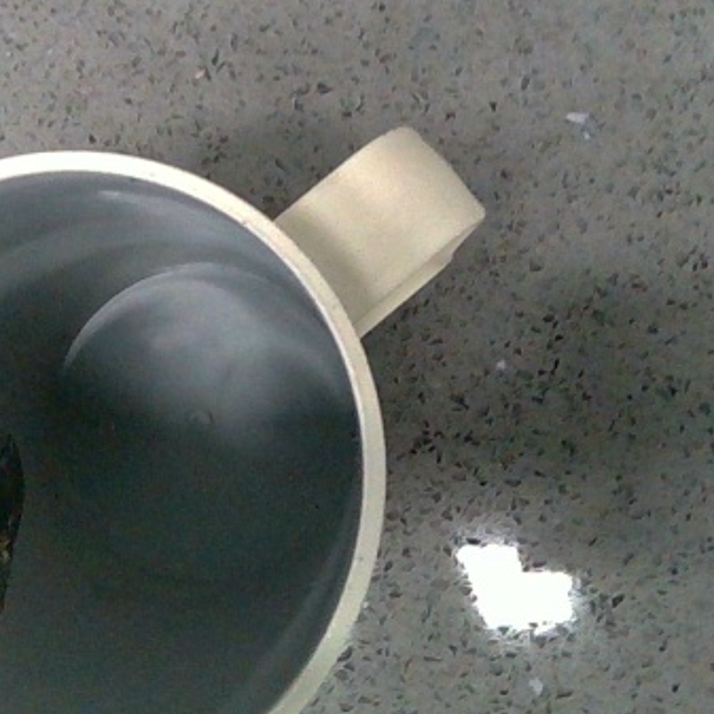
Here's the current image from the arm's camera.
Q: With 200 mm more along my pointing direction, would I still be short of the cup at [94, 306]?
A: No.
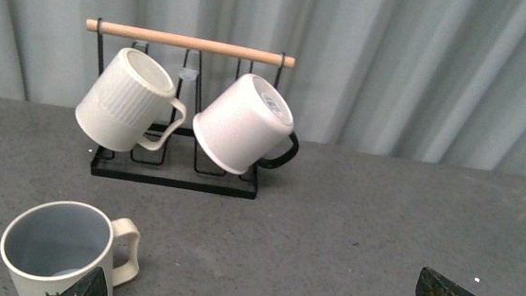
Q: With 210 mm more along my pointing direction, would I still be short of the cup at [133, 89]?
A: Yes.
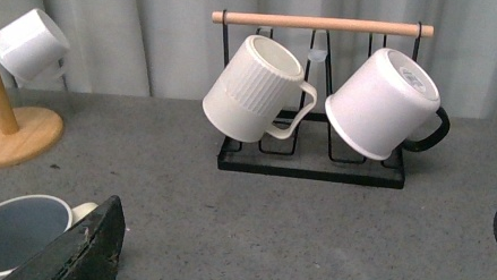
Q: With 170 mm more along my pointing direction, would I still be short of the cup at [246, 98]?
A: Yes.
